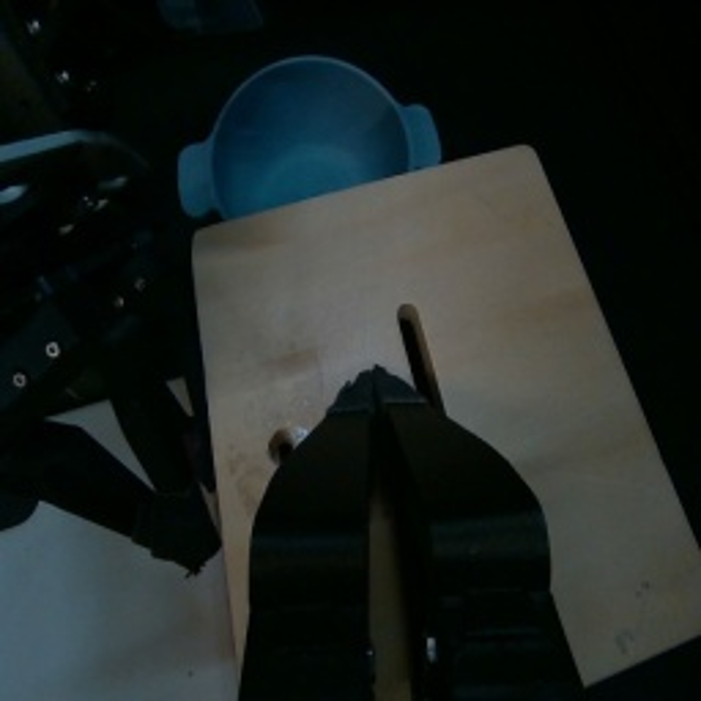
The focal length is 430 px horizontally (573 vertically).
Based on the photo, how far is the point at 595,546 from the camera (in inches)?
5.33

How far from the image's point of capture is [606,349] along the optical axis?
0.153 meters

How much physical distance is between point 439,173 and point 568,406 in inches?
3.13

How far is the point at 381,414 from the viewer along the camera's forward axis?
12.0 centimetres

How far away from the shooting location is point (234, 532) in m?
0.128

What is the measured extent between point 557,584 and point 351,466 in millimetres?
86

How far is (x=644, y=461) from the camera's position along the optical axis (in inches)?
5.68

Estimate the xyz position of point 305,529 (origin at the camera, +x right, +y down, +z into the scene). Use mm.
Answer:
(-7, 23, 73)

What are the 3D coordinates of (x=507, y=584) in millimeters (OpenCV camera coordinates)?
(27, 29, 72)

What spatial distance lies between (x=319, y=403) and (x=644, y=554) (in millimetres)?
110

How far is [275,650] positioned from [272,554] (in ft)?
0.036

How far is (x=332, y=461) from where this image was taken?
90 millimetres

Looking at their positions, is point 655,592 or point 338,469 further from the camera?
point 655,592

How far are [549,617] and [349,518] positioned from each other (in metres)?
0.035

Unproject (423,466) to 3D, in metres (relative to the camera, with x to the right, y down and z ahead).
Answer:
(0.015, 0.018, 0.087)

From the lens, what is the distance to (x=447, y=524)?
0.073m

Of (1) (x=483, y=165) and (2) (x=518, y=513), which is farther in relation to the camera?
(1) (x=483, y=165)

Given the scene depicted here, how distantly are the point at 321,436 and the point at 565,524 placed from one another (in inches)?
3.49

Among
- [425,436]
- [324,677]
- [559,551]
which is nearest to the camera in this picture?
[324,677]

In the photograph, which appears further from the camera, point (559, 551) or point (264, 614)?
point (559, 551)

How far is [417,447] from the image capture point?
94 mm

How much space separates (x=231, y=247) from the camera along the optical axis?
152mm

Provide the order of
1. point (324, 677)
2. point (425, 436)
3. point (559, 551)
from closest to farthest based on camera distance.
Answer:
1. point (324, 677)
2. point (425, 436)
3. point (559, 551)
